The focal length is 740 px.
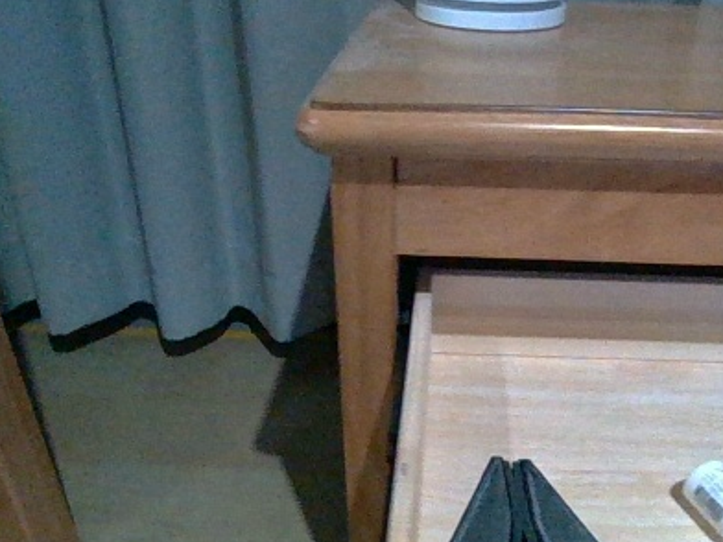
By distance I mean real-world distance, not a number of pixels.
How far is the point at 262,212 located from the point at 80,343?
0.322m

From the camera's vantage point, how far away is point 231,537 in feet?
2.390

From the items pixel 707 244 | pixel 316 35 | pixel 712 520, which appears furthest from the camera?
pixel 316 35

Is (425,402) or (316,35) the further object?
(316,35)

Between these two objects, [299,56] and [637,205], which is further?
[299,56]

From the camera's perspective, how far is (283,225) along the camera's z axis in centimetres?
89.4

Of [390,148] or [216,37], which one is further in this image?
[216,37]

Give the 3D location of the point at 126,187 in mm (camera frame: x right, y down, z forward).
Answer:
(-293, -103, 970)

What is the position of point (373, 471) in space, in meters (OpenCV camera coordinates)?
(0.009, 0.140, 0.508)

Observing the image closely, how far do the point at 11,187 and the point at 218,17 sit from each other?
0.301 metres

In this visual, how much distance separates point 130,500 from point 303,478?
0.179 meters

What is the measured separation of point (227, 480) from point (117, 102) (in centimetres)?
46.8

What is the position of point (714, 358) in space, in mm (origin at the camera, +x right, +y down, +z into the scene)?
(231, 57, 458)

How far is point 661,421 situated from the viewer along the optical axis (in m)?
0.410

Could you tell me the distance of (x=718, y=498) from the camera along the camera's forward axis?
332 mm

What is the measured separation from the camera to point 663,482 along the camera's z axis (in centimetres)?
36.8

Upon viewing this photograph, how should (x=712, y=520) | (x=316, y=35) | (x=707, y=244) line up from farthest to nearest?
(x=316, y=35) > (x=707, y=244) > (x=712, y=520)

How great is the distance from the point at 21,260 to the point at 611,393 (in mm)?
811

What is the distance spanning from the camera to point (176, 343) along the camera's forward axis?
3.293 feet

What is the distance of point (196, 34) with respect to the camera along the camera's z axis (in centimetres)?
84.1

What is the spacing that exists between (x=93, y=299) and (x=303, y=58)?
0.425m

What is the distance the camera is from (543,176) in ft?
1.355

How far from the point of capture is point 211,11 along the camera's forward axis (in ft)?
2.742
